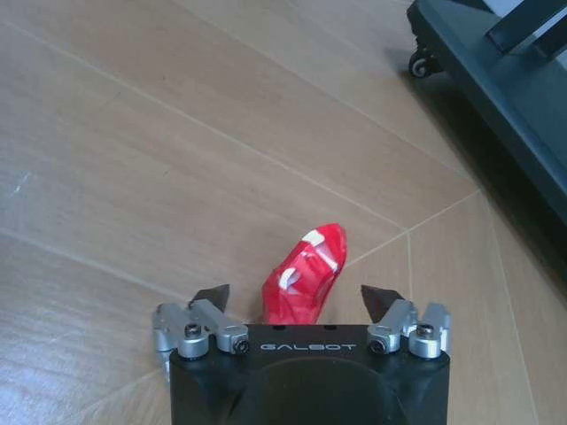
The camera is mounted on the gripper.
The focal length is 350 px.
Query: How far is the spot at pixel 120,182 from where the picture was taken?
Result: The camera is separated from the spot at pixel 120,182 by 0.221 m.
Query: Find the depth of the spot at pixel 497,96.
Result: The distance between the lens and the spot at pixel 497,96 is 0.416 m.
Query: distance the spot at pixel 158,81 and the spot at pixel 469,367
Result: The distance separating the spot at pixel 158,81 and the spot at pixel 469,367 is roughly 0.348 m.
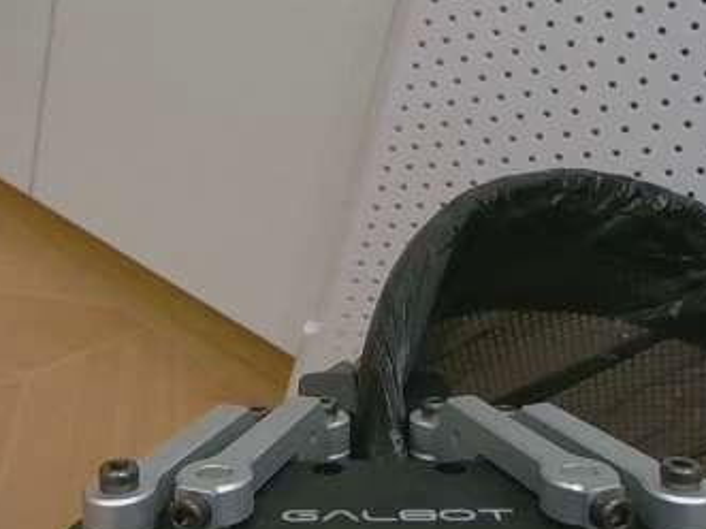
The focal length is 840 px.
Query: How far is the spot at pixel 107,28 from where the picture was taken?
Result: The camera is separated from the spot at pixel 107,28 by 0.815 m.
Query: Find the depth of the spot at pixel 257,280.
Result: The distance between the lens and the spot at pixel 257,280 is 0.791 m.
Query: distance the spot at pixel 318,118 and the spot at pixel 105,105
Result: The distance separating the spot at pixel 318,118 and the spot at pixel 105,105 is roughly 0.263 m.
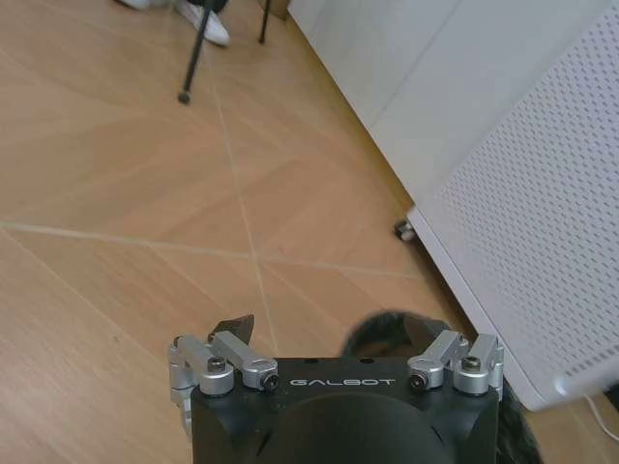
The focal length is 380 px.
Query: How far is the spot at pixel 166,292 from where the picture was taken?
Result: The camera is separated from the spot at pixel 166,292 by 0.595 m.
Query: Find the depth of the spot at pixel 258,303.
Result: The distance between the lens and the spot at pixel 258,303 is 0.674 m.
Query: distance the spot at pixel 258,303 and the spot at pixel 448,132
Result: The distance separating the spot at pixel 258,303 and the spot at pixel 448,132 is roughly 0.736 m.
